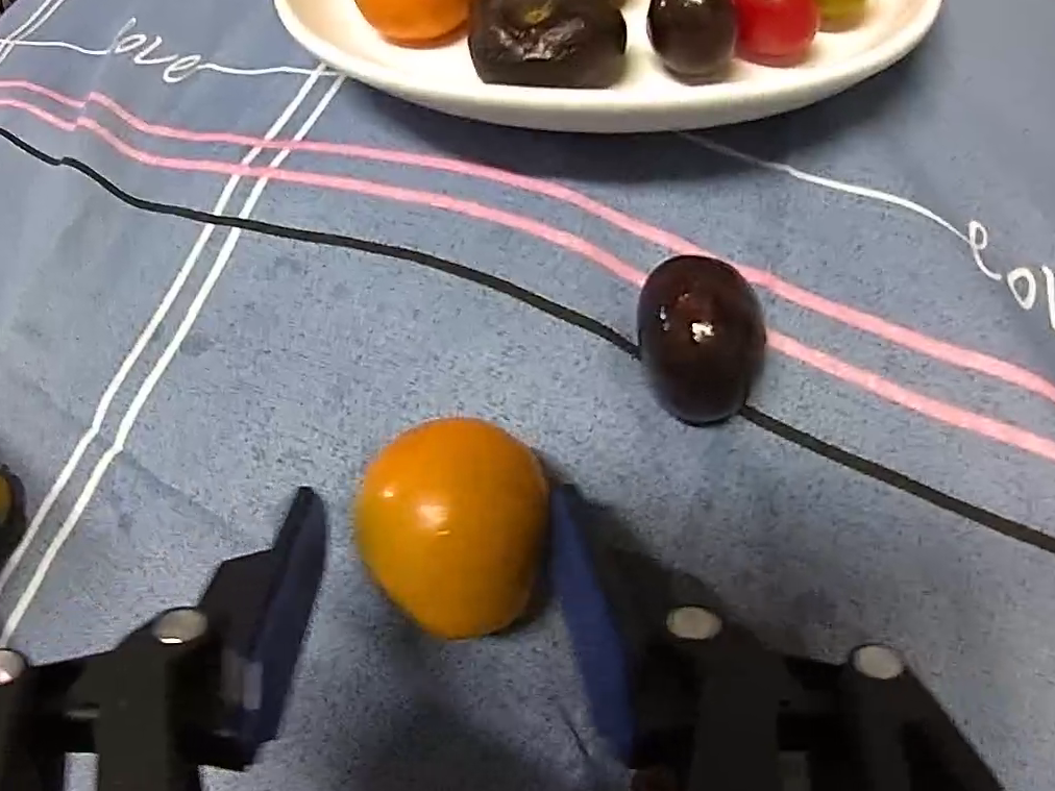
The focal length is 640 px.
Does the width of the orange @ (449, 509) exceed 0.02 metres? yes
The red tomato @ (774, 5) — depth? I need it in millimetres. 149 millimetres
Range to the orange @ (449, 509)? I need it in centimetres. 10.7 centimetres
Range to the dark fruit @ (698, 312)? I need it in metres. 0.119 metres
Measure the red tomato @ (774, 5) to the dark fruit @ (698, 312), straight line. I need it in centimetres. 10.7 centimetres
